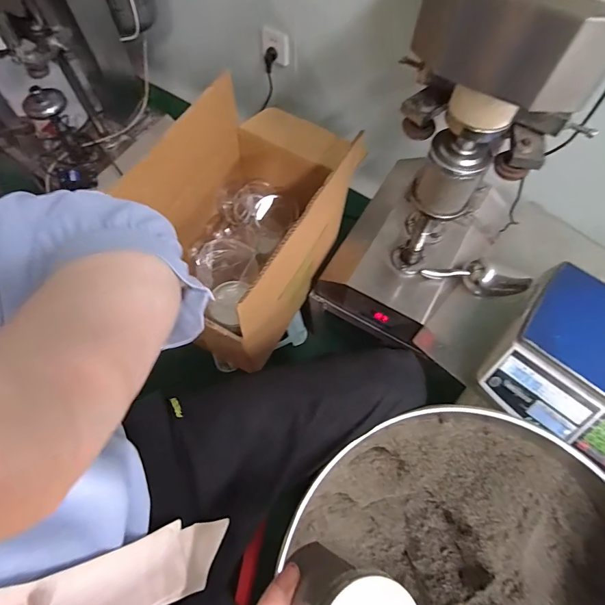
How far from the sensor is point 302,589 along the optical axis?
302 millimetres

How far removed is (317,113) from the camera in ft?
4.18

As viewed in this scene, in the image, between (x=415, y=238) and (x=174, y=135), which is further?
(x=415, y=238)

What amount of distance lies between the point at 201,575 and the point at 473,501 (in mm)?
376

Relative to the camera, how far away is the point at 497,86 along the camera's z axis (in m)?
0.37

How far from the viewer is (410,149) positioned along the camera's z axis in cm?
119.9

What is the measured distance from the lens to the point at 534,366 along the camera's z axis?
64.3 centimetres

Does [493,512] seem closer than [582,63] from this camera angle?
No

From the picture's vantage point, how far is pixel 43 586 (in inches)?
9.29

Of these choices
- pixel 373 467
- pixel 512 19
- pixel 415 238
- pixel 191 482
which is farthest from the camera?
pixel 415 238

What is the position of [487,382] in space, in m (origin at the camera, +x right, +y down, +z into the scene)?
(0.324, 0.140, 0.677)

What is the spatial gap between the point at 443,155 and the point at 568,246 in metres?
0.52

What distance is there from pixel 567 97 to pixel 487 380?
464mm

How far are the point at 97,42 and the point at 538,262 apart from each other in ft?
5.51

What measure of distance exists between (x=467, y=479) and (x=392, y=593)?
36.3 cm

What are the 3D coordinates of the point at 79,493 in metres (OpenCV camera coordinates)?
(-0.151, 0.128, 0.260)

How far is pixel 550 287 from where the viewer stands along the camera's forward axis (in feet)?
2.31

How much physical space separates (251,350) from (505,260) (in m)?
0.60

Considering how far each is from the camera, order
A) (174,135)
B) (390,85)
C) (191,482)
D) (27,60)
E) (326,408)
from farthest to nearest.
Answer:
1. (390,85)
2. (27,60)
3. (174,135)
4. (326,408)
5. (191,482)

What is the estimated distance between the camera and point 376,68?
1.08 m

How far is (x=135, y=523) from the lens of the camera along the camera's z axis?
0.33 m

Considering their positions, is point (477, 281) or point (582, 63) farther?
point (477, 281)

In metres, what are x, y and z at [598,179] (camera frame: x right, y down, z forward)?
(0.862, -0.358, 1.125)
